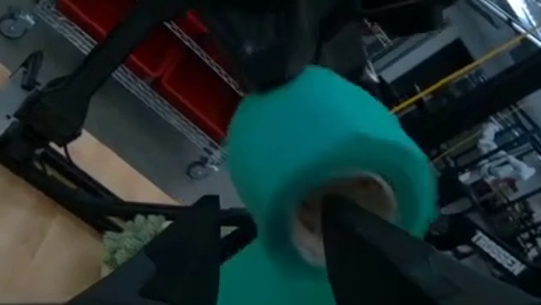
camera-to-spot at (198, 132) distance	2.22 m.
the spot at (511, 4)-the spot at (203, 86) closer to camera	The spot at (203, 86).
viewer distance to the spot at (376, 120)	0.12 m.
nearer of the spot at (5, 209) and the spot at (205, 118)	The spot at (5, 209).
